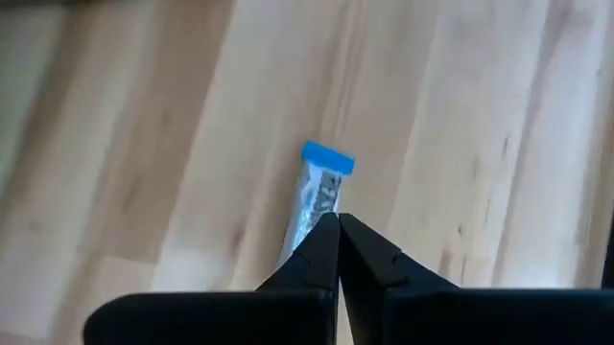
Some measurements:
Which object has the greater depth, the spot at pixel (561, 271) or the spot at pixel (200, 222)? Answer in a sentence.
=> The spot at pixel (561, 271) is deeper.
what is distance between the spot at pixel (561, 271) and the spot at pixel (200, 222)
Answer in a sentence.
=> I'd say 10.4 inches.
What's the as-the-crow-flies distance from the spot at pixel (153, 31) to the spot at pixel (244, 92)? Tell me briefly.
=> Around 2.5 inches, point to point.
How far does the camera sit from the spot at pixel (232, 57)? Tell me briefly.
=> Roughly 7.6 inches.
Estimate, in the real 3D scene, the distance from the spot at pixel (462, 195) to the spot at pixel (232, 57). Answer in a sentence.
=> The distance is about 7.2 inches.
